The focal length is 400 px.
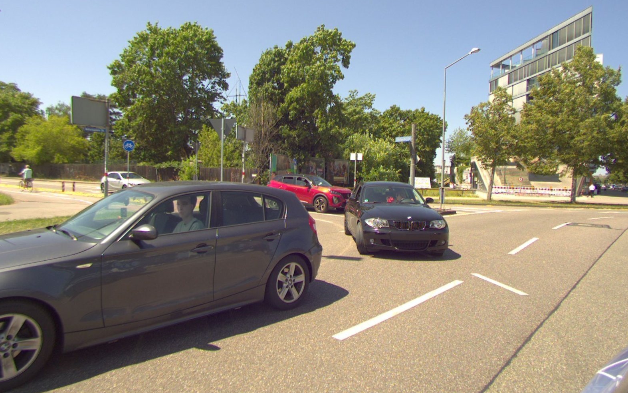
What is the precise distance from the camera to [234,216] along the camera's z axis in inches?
204

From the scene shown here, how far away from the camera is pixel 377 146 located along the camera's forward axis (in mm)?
47608

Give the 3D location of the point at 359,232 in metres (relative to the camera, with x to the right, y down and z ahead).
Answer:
(0.87, 0.66, 7.81)

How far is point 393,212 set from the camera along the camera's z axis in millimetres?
7547

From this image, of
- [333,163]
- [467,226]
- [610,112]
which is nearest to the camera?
[467,226]

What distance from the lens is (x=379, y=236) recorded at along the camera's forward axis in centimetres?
749

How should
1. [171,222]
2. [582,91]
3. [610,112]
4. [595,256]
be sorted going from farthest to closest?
1. [582,91]
2. [610,112]
3. [595,256]
4. [171,222]

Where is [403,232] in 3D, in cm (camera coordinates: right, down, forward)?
(163, 63, 737)

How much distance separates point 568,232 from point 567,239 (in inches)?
61.5

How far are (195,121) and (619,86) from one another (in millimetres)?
44640

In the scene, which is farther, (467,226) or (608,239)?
(467,226)

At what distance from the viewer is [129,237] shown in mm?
4700

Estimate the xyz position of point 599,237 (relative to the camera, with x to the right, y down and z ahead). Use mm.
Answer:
(7360, 998, 10747)

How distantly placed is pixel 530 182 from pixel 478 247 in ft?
194

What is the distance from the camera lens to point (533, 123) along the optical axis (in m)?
35.3

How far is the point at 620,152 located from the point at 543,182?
30.1 m

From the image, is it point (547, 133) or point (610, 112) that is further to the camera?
point (547, 133)

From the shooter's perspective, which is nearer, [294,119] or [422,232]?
[422,232]

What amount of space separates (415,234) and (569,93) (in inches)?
1289

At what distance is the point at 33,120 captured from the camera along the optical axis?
5171 centimetres

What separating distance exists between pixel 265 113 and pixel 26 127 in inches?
1470

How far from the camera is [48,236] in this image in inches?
128

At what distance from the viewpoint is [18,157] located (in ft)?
169
